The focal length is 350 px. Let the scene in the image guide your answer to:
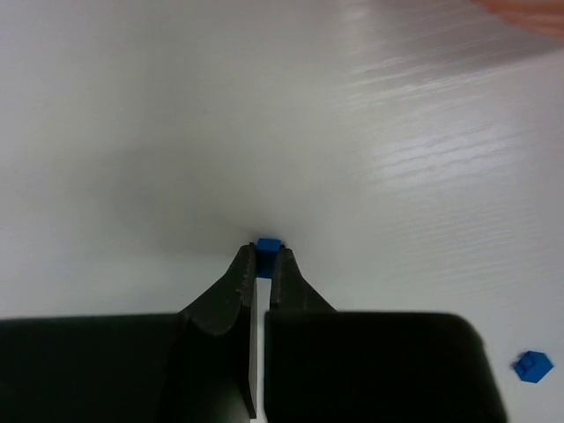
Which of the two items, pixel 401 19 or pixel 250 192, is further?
pixel 250 192

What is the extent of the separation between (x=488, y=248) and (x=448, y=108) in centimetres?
6.7

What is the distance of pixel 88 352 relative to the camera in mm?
31

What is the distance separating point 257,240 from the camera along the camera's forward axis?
0.495 feet

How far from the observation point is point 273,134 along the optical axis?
0.416ft

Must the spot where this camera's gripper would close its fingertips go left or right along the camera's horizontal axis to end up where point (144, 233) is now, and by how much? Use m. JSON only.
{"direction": "left", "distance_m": 0.055}

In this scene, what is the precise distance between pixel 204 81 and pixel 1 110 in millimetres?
77

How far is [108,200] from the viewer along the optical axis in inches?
5.63

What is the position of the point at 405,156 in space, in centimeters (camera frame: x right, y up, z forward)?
(4.5, 2.1, 13.0)

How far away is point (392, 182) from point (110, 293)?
14.3cm

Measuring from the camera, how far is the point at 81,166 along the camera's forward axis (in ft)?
0.45

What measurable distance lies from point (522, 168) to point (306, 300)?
0.340 ft

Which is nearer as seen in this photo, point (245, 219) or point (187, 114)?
point (187, 114)

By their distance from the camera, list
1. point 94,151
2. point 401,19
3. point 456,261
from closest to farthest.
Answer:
point 401,19
point 94,151
point 456,261

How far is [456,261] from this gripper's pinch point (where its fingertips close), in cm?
8.4

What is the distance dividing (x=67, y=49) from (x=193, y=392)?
12.2 centimetres

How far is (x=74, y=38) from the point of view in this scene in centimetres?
11.3

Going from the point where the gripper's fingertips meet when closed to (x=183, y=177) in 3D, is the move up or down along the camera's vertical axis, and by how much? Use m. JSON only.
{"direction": "up", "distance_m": 0.032}

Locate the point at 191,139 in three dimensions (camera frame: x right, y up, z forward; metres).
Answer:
(-0.035, 0.027, 0.129)

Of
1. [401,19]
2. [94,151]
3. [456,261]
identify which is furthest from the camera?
[456,261]

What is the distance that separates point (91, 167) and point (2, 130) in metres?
0.03

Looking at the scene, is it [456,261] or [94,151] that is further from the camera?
[456,261]

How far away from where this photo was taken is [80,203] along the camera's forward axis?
0.473ft

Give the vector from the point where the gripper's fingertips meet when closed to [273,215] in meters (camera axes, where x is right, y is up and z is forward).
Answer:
(0.002, 0.017, -0.005)

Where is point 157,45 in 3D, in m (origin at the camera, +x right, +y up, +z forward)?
(-0.042, 0.055, 0.113)

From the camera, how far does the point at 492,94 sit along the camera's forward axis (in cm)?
11.7

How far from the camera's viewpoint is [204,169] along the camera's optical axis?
13.5 cm
